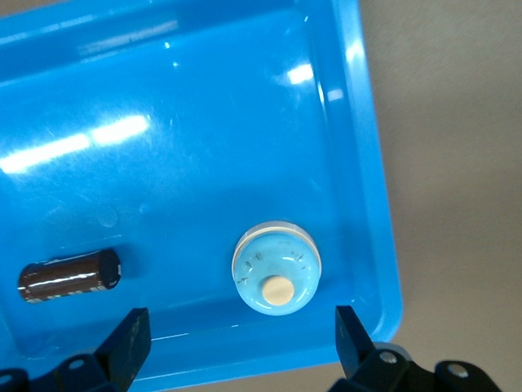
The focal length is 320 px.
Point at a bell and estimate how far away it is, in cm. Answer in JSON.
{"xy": [276, 269], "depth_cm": 20.0}
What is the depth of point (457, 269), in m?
0.237
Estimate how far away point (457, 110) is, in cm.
21.2
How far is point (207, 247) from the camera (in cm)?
23.7
